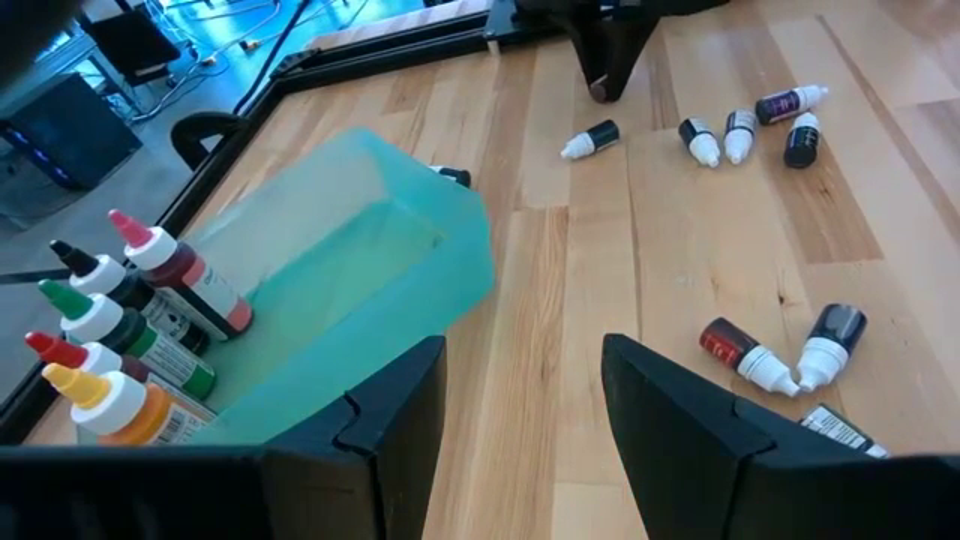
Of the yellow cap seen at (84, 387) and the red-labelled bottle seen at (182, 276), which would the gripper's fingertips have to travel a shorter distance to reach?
The yellow cap.
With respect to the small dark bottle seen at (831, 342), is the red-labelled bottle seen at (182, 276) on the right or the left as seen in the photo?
Left.
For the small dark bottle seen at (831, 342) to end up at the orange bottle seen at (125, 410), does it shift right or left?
Left.
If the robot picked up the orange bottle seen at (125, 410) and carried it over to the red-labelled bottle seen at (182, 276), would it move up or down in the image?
Up.
